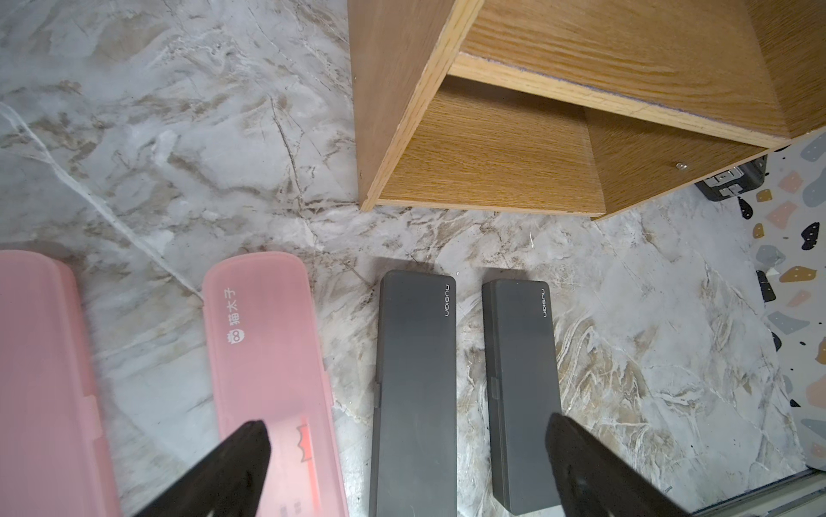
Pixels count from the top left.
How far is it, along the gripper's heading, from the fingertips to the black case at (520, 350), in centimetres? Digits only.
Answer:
15.3
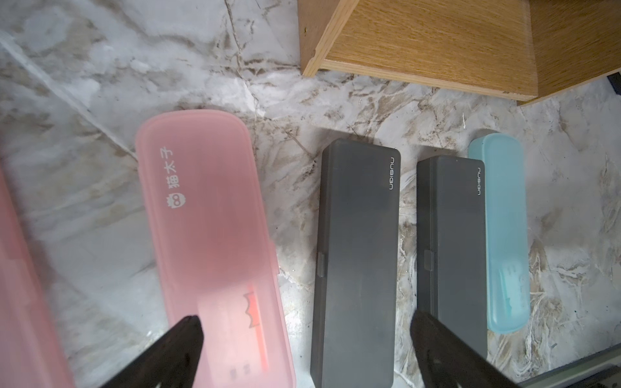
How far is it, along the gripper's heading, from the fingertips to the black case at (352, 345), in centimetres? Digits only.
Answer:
4.5
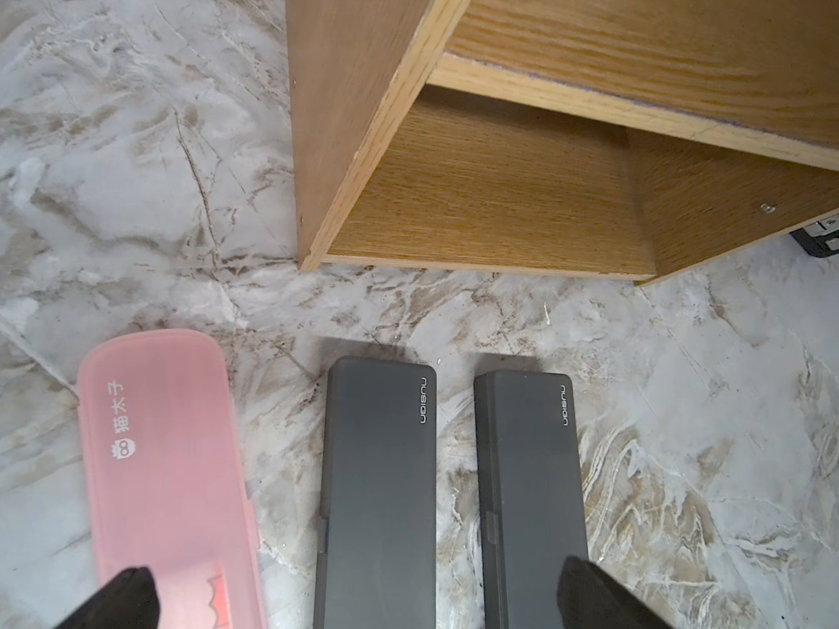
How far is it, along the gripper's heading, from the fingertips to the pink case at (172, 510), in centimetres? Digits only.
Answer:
9.5
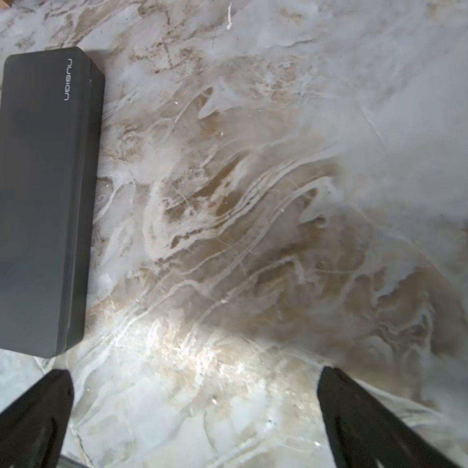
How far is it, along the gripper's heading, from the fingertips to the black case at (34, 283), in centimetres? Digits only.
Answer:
8.2
